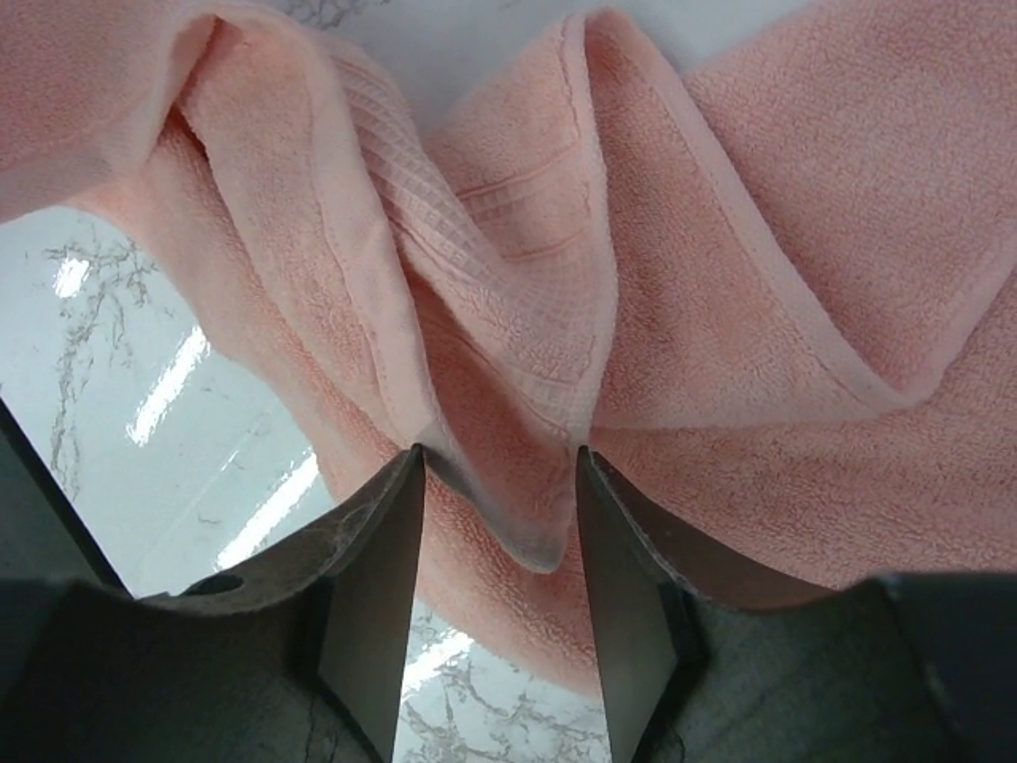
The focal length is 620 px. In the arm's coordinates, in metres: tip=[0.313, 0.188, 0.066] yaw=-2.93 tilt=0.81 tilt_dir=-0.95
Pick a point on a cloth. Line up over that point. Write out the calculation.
Cloth: pixel (733, 277)
Going straight down, the gripper lands at: (514, 458)
Gap right in the picture ≈ 0.050 m
Gap up in the picture ≈ 0.046 m
Picture right, in the arm's axes = (cos(yaw), sin(yaw)) = (cos(-2.93), sin(-2.93)) = (-0.978, -0.210)
Picture up, in the arm's axes = (-sin(yaw), cos(yaw)) = (0.210, -0.978)
Move = gap right · picture right + gap up · picture up = 0.050 · (-0.978, -0.210) + 0.046 · (0.210, -0.978) = (-0.039, -0.055) m
New position = tip + move = (0.313, 0.188) + (-0.039, -0.055) = (0.274, 0.133) m
Length of the move = √((-0.039)² + (-0.055)²) = 0.067 m
Lined up before the move (within 0.02 m)? 0.067 ≥ 0.02, so no
